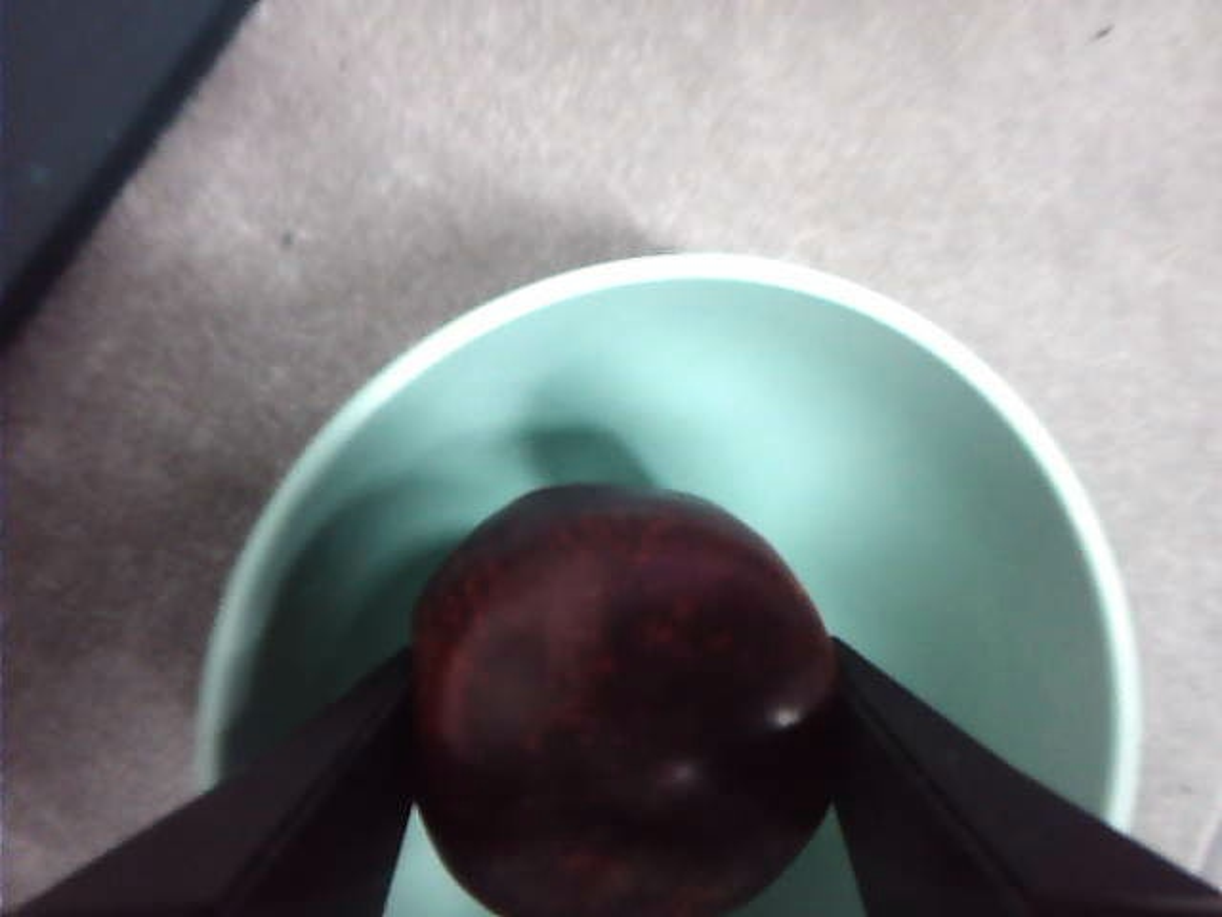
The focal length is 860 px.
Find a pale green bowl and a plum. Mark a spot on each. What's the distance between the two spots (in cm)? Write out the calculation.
Pale green bowl: at (770, 390), depth ≈ 14.8 cm
Plum: at (625, 669), depth ≈ 9.7 cm
Gap across the image ≈ 4.3 cm
Depth gap = 14.8 − 9.7 = 5.1 cm
Straight-line distance = √(gap across the image² + depth gap²) = √(4.3² + 5.1²) = 6.7 cm
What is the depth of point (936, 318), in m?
0.183
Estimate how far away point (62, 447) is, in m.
0.151
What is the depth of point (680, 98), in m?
0.176
